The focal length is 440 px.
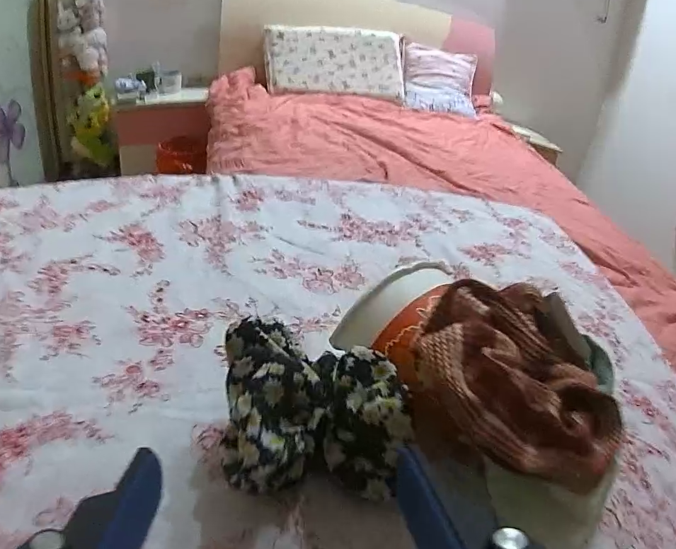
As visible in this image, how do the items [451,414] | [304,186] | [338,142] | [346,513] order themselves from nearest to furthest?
[451,414], [346,513], [304,186], [338,142]

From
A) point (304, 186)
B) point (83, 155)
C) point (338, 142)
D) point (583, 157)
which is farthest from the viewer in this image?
point (583, 157)

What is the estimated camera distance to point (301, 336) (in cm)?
22.9

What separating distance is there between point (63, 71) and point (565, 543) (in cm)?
236.3

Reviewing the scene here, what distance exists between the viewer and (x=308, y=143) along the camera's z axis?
4.296ft

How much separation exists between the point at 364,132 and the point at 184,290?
1418 millimetres

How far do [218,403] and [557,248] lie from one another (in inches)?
14.33

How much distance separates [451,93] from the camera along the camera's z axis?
2131 mm

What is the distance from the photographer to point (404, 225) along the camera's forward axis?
362 mm

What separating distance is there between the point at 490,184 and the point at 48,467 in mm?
1430

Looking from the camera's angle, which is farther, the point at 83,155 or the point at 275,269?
the point at 83,155

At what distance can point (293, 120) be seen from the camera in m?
1.488

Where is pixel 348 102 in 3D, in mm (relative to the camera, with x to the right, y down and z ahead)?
(65, -779, 1870)

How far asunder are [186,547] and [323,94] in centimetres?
203.0

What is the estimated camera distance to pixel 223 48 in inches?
74.56

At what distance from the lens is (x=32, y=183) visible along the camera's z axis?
1702 mm

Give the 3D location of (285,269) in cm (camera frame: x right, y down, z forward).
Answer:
(-3.3, -0.3, 27.7)

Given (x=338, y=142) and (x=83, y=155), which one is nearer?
(x=338, y=142)

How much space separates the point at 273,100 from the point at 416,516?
179.1 cm

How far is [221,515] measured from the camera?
0.140m

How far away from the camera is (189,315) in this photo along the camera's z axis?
22.7cm

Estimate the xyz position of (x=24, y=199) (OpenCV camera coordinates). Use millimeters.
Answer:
(-277, -82, 317)

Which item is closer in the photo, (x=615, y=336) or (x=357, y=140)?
(x=615, y=336)
